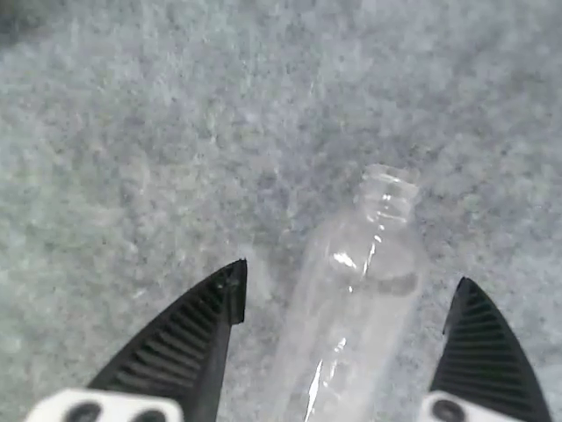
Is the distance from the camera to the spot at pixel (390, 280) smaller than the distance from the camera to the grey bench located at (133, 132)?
no

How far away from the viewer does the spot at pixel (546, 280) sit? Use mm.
172 millimeters

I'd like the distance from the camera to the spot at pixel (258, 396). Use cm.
19.1 centimeters

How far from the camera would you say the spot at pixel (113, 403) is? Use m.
0.073 meters

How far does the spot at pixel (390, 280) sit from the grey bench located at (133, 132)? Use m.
0.117 meters

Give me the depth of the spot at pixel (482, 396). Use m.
0.080 meters

